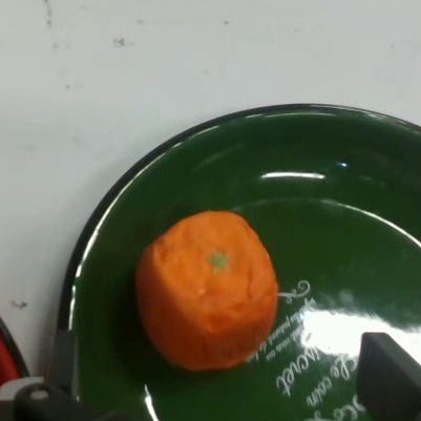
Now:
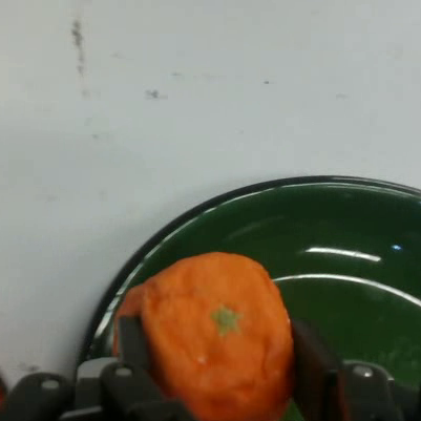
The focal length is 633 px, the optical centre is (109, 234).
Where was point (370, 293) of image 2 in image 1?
[329, 209]
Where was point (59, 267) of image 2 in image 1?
[41, 210]
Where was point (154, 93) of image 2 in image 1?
[121, 41]
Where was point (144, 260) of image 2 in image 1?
[118, 196]
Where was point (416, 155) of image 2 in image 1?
[370, 81]
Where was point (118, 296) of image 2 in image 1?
[96, 231]
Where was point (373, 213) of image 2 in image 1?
[328, 136]
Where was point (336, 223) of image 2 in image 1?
[294, 148]
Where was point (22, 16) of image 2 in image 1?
out of view
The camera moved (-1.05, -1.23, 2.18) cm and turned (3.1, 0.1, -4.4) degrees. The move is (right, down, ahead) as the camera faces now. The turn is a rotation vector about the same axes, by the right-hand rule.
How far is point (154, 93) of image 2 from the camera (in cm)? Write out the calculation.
Match in image 1: (121, 41)
Lens distortion: small
Corrected for the turn = (121, 41) rotated by (-3.1, -0.1, 4.4) degrees = (133, 79)
Shift in x = 133 - 154 = -21 px
Pixels from centre = 133 - 109 = 24 px
Depth = (focal length * move right - pixels from centre * move ahead) / shift = (633 * (-1.05) - 24 * 2.18) / (-21) = (-664.65 - 52.32) / (-21) = -716.97 / (-21) = 34.1 cm
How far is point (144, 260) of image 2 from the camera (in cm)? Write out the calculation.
Match in image 1: (118, 196)
Lens distortion: small
Corrected for the turn = (118, 196) rotated by (-3.1, -0.1, 4.4) degrees = (118, 231)
Shift in y = 231 - 260 = -29 px
Pixels from centre = 231 - 234 = -3 px
Depth = (focal length * move down - pixels from centre * move ahead) / shift = (633 * (-1.23) - (-3) * 2.18) / (-29) = (-778.59 - (-6.54)) / (-29) = -772.05 / (-29) = 26.6 cm
